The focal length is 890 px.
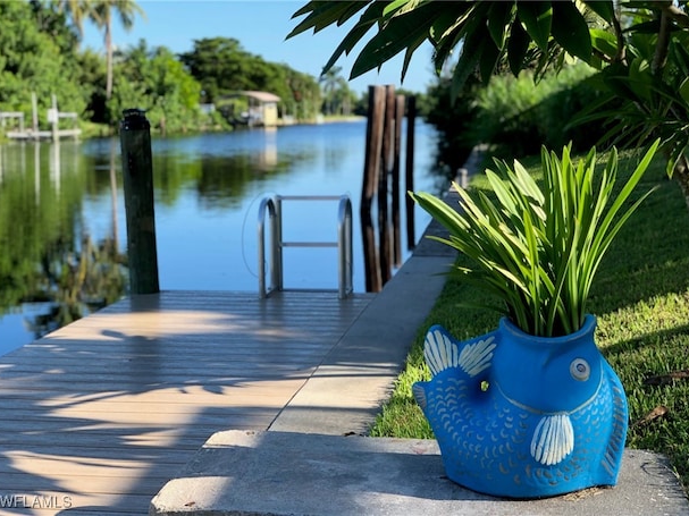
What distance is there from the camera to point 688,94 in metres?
2.78

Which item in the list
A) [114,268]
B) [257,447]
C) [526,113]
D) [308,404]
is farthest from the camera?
[526,113]

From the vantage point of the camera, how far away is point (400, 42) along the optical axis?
77.0 inches

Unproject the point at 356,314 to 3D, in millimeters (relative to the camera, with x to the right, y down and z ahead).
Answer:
(85, 386, 6074)

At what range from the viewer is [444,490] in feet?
7.58

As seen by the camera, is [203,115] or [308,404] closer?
[308,404]

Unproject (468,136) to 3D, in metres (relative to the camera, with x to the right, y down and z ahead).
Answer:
(3.19, -3.13, 23.00)

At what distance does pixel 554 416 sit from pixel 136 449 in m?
2.00

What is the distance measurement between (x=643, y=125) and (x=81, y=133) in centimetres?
5032

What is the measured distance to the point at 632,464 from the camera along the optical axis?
8.20ft

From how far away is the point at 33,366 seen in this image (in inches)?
190

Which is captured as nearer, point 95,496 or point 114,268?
point 95,496

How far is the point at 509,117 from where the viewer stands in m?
18.7

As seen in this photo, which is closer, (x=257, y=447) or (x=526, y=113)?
(x=257, y=447)

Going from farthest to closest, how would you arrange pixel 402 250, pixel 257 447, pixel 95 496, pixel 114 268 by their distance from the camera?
pixel 402 250 > pixel 114 268 > pixel 95 496 > pixel 257 447

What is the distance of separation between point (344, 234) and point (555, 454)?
4591mm

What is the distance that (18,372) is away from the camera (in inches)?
186

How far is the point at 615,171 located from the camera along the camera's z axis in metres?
2.41

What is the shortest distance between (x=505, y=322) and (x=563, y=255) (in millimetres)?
239

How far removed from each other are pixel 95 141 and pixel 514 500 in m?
48.5

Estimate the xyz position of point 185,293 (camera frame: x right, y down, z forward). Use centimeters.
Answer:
(-123, 27, 693)

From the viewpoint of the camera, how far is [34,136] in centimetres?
4277

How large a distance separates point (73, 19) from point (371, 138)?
44.2 metres
